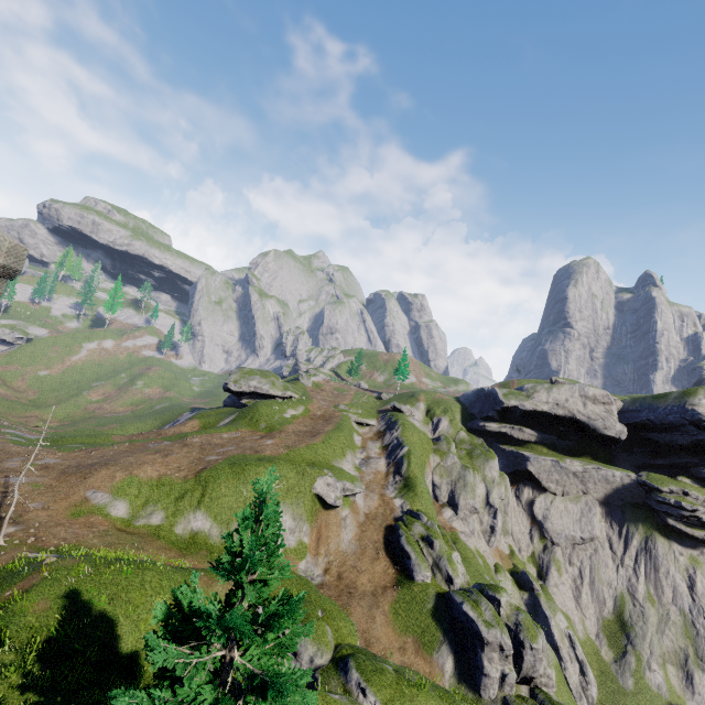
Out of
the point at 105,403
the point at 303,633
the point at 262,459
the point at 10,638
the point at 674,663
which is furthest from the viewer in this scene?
the point at 105,403

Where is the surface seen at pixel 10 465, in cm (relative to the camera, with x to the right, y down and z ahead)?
(-3096, 1022, 3191)

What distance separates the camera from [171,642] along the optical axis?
8.71 m

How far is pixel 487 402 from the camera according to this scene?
6706cm

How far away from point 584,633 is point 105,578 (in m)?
57.9

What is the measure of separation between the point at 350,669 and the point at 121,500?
23.7 meters

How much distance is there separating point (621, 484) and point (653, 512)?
18.6 feet

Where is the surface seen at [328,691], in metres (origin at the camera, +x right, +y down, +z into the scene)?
(-1.07, 15.27, 15.89)

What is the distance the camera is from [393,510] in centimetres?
4000

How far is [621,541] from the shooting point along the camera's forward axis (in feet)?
174

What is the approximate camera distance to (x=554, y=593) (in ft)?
161

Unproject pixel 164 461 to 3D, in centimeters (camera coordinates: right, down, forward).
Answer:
(-1921, 1110, 3606)

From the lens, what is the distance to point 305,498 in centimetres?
3519

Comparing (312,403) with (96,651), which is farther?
(312,403)

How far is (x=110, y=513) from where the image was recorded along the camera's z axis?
95.3 feet

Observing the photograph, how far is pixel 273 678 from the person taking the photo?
848 centimetres

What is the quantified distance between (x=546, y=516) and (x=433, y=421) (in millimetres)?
22686

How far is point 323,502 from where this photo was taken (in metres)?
35.7

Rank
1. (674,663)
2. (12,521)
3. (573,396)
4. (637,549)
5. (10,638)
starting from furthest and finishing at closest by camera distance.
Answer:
(573,396) > (637,549) > (674,663) > (12,521) > (10,638)

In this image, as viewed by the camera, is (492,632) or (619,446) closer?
(492,632)

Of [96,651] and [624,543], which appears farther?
[624,543]

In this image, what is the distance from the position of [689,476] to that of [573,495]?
17.0m

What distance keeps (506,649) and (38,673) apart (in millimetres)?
27267
